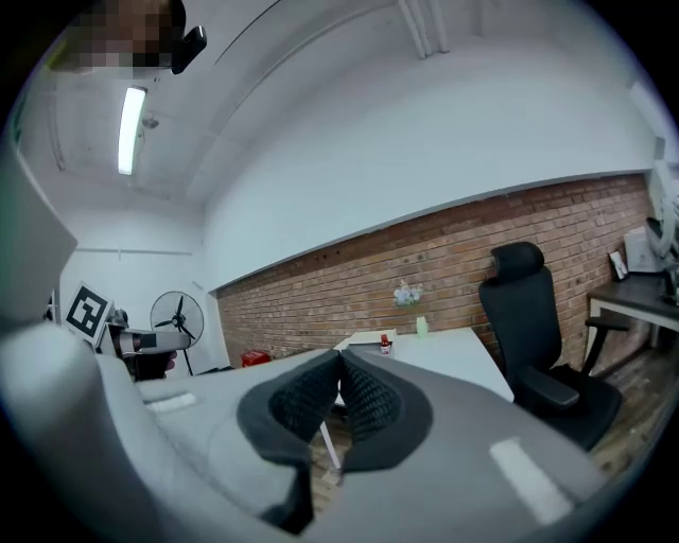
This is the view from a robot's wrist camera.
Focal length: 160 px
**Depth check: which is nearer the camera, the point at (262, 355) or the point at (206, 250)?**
The point at (262, 355)

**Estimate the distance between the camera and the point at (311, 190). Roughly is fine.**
111 cm

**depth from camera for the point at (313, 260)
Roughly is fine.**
127 cm

